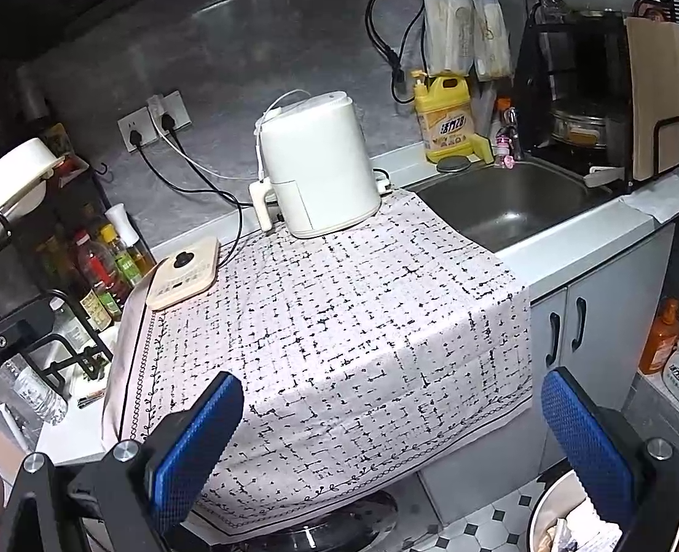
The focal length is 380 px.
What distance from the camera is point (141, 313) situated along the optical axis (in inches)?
29.94

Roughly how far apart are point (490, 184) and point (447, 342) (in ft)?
1.720

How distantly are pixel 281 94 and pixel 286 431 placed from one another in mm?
716

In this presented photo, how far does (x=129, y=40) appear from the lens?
651 millimetres

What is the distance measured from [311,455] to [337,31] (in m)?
0.876

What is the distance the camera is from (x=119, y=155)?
30.82 inches

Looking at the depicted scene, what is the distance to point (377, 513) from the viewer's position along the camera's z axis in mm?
716

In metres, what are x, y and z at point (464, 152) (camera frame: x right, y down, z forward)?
(0.315, -0.317, 0.891)

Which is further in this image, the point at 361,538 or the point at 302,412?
the point at 361,538

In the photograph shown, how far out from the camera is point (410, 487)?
717 mm

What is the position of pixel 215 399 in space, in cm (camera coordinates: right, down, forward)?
(-3.6, 3.5, 10.0)

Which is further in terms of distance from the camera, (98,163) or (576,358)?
(98,163)

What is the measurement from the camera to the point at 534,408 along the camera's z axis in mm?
679

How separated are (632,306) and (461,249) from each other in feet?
1.380

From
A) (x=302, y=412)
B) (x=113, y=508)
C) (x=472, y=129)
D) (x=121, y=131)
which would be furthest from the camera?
(x=472, y=129)

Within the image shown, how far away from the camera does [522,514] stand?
0.925m

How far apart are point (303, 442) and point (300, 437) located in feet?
0.043

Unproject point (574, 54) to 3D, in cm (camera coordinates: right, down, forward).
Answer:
(57.3, -56.1, 69.0)

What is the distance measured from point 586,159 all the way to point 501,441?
25.19 inches

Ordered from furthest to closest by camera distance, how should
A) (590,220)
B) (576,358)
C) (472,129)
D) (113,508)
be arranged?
(472,129), (576,358), (590,220), (113,508)

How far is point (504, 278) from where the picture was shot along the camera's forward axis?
49.6 cm

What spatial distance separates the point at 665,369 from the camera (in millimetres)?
705

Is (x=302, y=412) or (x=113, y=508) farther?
(x=302, y=412)
